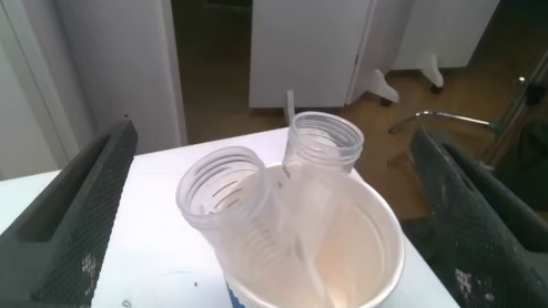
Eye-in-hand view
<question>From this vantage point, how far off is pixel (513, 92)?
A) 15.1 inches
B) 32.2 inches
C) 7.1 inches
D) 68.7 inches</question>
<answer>D) 68.7 inches</answer>
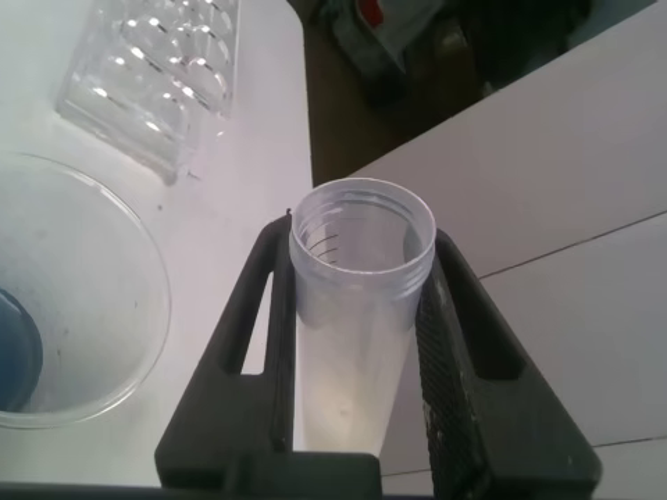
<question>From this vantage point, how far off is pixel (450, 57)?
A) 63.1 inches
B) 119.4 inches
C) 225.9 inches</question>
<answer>B) 119.4 inches</answer>
